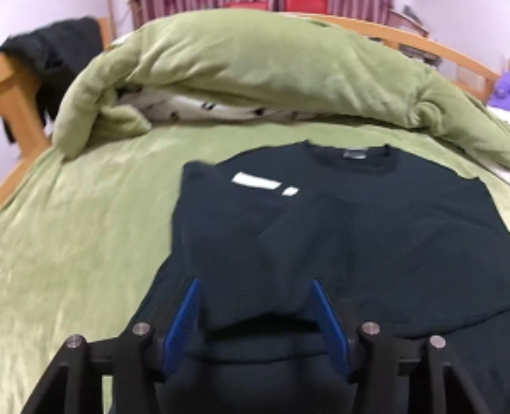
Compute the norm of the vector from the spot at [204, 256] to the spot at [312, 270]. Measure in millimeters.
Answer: 97 millimeters
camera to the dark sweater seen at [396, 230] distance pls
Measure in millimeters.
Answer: 259 millimeters
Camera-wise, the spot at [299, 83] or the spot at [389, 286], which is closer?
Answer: The spot at [389, 286]
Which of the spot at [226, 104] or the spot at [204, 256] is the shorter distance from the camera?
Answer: The spot at [204, 256]
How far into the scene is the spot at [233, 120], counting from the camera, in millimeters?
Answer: 493 millimeters
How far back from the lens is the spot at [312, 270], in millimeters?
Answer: 200 millimeters
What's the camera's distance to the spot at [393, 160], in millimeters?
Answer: 363 millimeters
